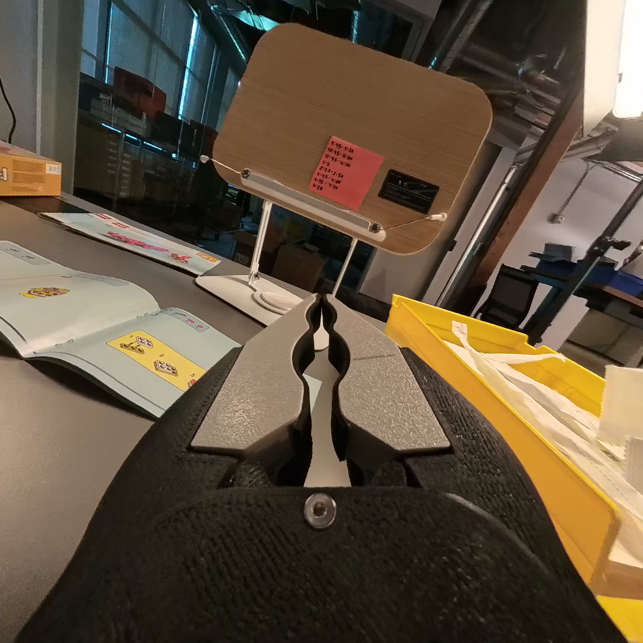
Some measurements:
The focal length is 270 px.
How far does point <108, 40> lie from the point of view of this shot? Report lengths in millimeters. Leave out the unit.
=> 2984
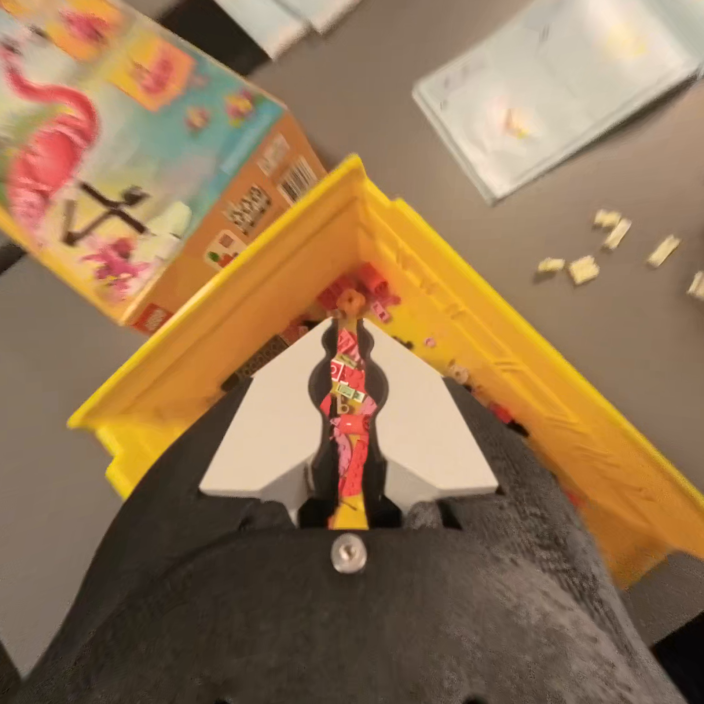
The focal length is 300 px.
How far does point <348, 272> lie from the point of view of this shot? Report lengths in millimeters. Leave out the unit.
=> 252
